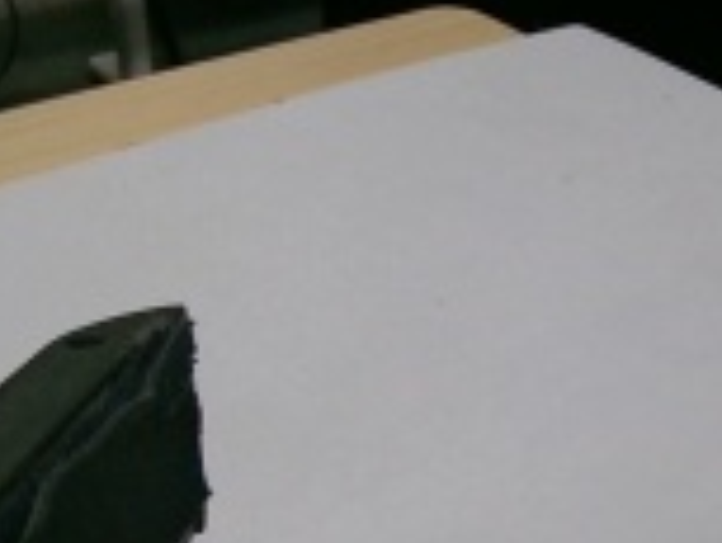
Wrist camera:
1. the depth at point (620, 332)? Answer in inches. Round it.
14 in
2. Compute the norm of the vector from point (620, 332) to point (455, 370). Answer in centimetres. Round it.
6 cm
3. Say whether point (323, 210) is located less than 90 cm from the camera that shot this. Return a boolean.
true
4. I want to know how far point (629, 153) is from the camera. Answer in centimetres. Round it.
45 cm
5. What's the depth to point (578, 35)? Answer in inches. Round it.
22 in
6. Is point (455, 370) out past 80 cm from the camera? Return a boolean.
false
